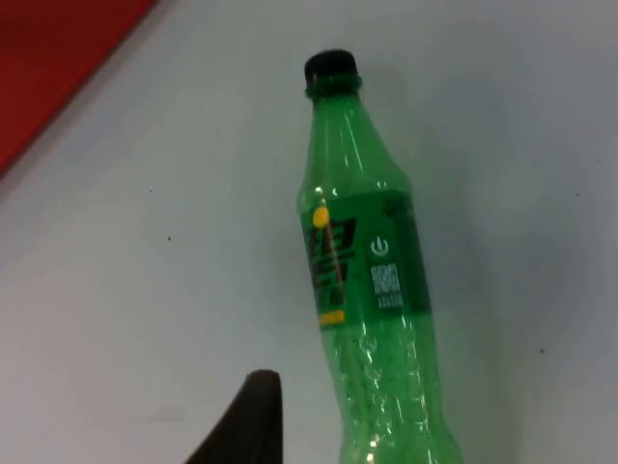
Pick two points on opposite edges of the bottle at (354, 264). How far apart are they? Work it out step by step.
True span ≈ 5.4 cm
Edges: (311, 272), (419, 252)
Span in pixels = √((419 − 311)² + (272 − 252)²) = 110 px
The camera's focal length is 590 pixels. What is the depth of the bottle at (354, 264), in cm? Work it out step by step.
Distance = focal length × true span / span in pixels = 590 × 5.4 / 110 = 29.0 cm
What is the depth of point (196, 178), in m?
0.35
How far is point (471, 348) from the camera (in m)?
0.32
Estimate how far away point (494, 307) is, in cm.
32.5
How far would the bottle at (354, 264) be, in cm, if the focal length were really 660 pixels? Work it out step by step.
Distance = focal length × true span / span in pixels = 660 × 5.4 / 110 = 32.4 cm
